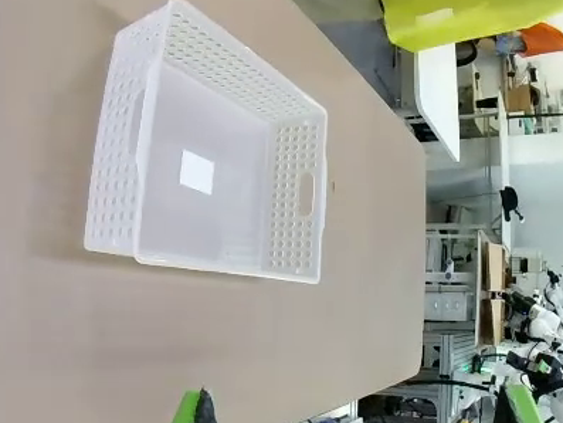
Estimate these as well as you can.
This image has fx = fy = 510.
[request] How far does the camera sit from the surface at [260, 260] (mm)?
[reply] 616mm.
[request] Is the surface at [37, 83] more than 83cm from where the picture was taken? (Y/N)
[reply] N.
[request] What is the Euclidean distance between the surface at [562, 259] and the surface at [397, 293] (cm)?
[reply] 314.9cm.
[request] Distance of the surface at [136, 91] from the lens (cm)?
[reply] 38.7cm.
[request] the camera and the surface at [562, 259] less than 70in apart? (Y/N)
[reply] N.
